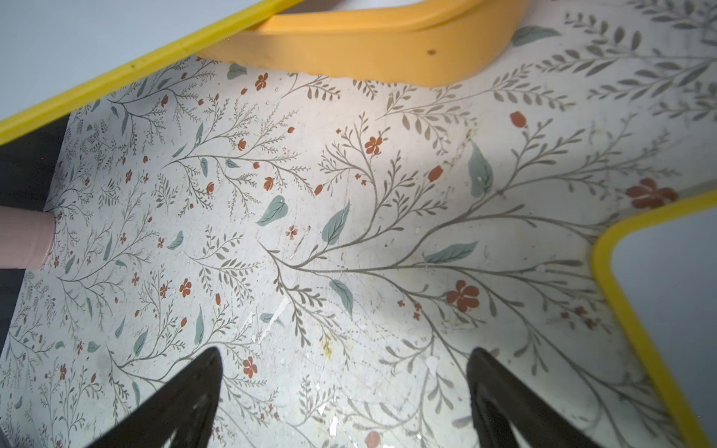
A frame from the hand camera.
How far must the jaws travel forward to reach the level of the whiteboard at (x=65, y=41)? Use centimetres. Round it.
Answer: 14 centimetres from the fingertips.
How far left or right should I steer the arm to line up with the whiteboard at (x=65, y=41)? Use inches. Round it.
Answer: 7 inches to the left to line up with the whiteboard at (x=65, y=41).
